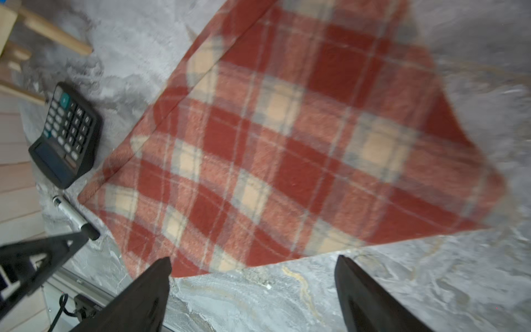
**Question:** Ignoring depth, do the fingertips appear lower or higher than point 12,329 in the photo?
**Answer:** higher

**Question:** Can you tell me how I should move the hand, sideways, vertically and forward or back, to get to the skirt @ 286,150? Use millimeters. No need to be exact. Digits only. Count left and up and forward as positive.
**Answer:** [-29, 14, 117]

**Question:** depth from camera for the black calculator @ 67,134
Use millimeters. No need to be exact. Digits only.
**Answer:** 307

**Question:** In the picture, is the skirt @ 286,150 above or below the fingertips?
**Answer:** above

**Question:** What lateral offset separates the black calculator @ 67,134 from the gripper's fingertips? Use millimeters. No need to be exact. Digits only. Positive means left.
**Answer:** 317

